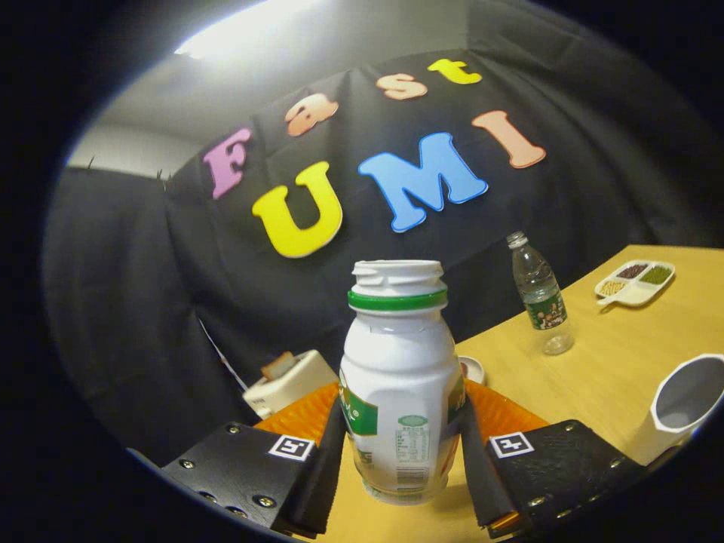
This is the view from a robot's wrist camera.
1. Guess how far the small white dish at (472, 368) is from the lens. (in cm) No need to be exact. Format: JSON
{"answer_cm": 33}
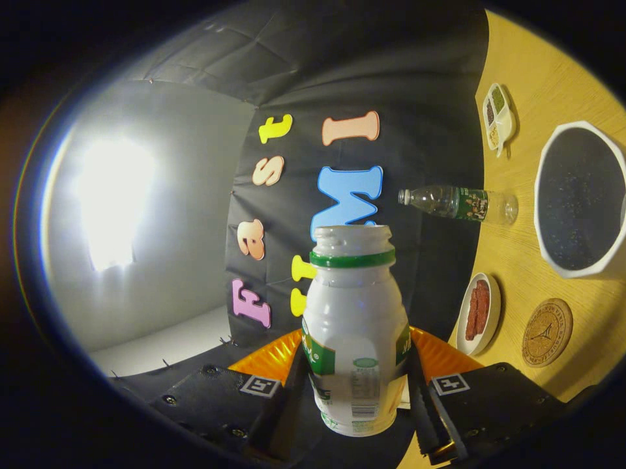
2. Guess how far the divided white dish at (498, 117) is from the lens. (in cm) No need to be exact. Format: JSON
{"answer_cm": 24}
